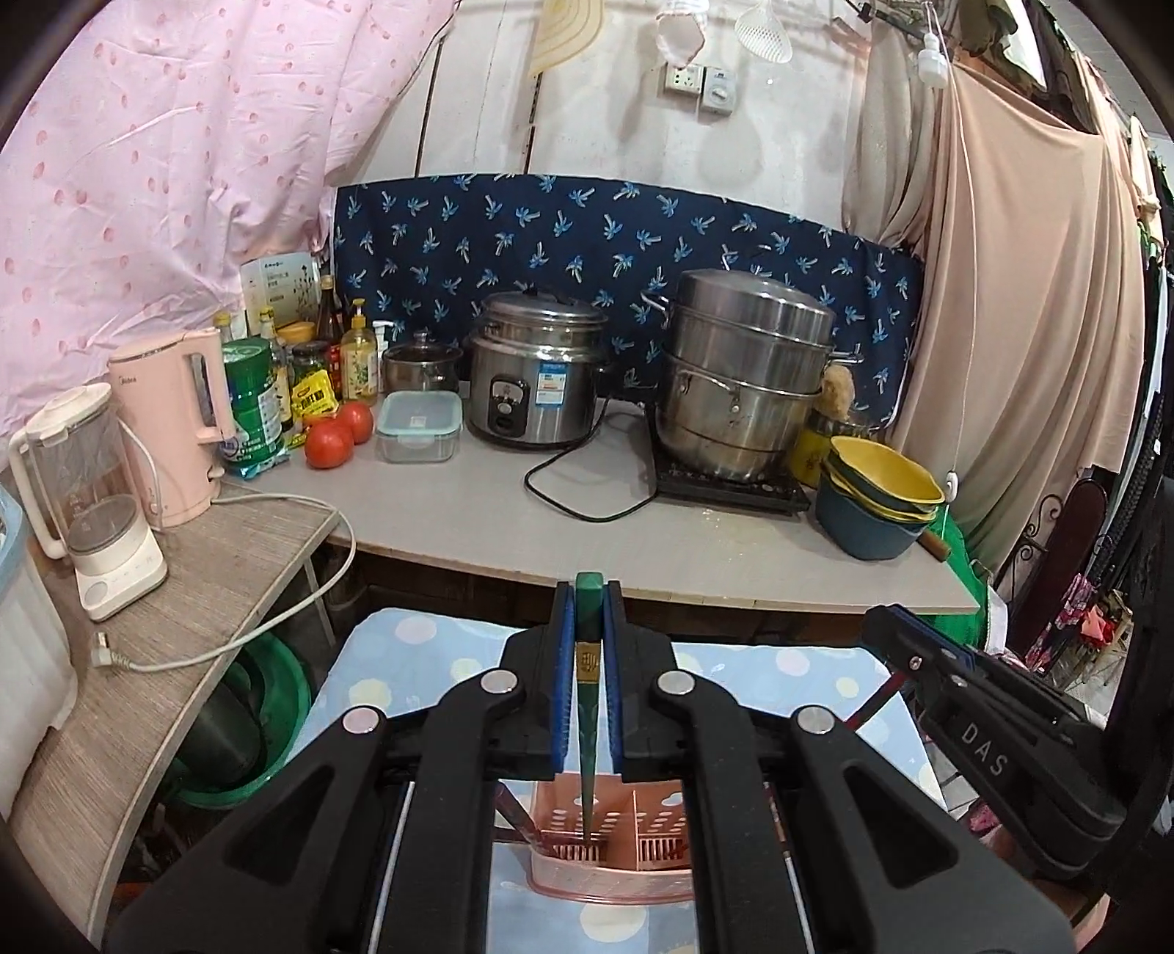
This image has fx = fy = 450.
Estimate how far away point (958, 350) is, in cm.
74.7
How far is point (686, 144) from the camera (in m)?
0.852
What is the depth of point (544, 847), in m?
0.177
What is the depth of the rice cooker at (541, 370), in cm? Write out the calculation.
Physical span ≈ 22.8 cm
Endpoints: (472, 354), (597, 384)
Apparent span = sqrt((597 - 472)^2 + (384 - 354)^2) = 129 px
Depth = focal length * physical span / apparent span = 450 * 22.8 / 129 = 79.5 cm
